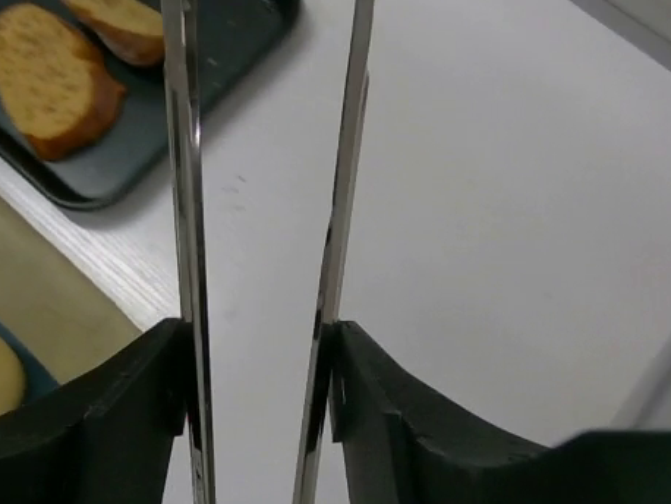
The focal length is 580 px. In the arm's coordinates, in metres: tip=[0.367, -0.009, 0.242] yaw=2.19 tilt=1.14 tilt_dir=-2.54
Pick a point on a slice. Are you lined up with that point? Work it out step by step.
Slice: at (129, 28)
Where the gripper would land if it went straight down: (260, 384)
Gap right in the picture: about -0.091 m
Gap up in the picture: about 0.226 m
Picture right, in the arm's axes = (cos(yaw), sin(yaw)) = (cos(2.19), sin(2.19)) = (-0.580, 0.814)
Picture up, in the arm's axes = (-sin(yaw), cos(yaw)) = (-0.814, -0.580)
Move = gap right * picture right + gap up * picture up = -0.091 * (-0.580, 0.814) + 0.226 * (-0.814, -0.580) = (-0.131, -0.205) m
New position = tip + move = (0.367, -0.009) + (-0.131, -0.205) = (0.236, -0.214) m
Length of the move = sqrt((-0.131)^2 + (-0.205)^2) = 0.243 m
Lined up (within 0.02 m)? 0.243 >= 0.02, so no
